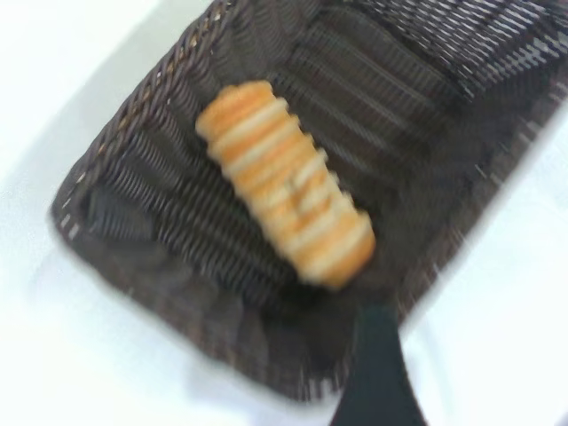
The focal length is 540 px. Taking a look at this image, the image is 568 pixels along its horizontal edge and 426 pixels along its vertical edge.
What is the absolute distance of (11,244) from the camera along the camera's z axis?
15.45 inches

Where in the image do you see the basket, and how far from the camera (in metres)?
(426,114), 0.431 metres

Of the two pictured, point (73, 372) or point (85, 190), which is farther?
point (73, 372)

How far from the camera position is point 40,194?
0.398 meters

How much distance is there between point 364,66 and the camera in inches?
16.99

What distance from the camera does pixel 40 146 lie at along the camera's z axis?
402 millimetres

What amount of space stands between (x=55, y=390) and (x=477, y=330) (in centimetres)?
30.6

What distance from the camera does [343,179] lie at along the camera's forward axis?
16.39 inches

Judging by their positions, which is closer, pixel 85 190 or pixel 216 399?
pixel 85 190

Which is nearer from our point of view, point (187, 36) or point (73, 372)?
point (187, 36)

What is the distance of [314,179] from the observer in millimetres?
357

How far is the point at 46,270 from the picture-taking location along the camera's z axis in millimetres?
392

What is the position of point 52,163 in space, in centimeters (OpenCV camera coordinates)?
(-17.4, -4.1, 40.2)

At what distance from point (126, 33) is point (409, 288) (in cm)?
29.0

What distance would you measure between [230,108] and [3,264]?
198 mm

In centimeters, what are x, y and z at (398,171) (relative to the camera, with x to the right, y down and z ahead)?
(8.4, -3.7, 42.1)

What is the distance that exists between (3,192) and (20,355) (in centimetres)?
11.7

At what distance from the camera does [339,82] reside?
42.8cm
